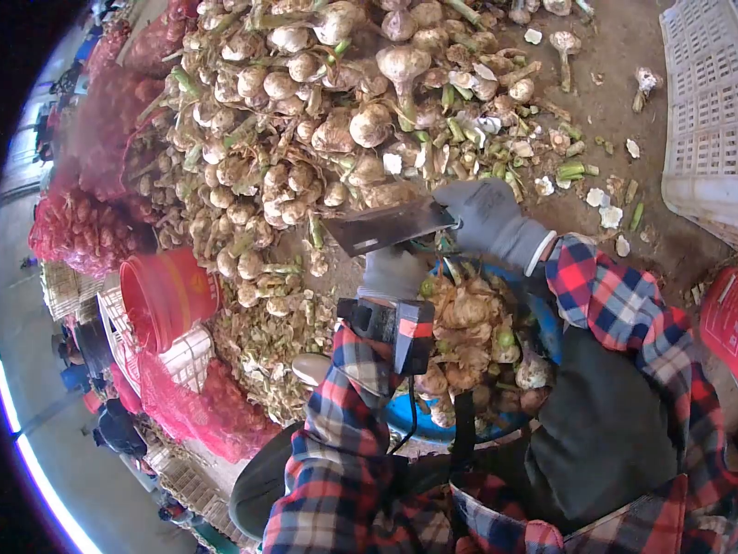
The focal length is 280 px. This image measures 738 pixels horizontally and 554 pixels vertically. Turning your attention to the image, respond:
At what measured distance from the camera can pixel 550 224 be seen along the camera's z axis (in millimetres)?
414

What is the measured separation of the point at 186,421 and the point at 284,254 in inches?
23.86

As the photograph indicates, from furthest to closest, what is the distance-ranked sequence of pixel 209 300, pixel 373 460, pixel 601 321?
pixel 209 300 > pixel 373 460 > pixel 601 321

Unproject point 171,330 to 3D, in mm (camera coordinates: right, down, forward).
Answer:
(-499, 126, 570)

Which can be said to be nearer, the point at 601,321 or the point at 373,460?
the point at 601,321

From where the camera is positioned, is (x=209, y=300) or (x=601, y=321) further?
(x=209, y=300)

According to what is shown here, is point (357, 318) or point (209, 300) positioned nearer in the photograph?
point (357, 318)

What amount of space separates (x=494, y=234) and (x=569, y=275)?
0.284 ft

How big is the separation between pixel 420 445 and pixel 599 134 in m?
0.829

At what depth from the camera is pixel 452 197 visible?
0.276m

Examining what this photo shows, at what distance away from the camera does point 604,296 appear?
0.640ft

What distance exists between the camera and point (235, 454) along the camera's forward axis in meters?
0.742

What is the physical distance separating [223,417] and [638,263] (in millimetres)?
1185

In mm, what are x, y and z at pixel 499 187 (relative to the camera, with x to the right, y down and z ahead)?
(129, -92, 254)

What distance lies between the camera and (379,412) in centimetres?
25.9

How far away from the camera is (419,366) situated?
0.248 m

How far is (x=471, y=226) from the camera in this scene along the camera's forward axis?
0.884 feet

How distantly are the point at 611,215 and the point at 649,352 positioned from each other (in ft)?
1.086

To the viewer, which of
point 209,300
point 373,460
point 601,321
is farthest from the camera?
point 209,300

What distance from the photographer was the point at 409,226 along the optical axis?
0.266 metres

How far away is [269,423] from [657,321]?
93.7 centimetres

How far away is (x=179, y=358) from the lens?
28.03 inches

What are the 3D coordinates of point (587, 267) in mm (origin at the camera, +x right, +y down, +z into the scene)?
(197, -9, 201)
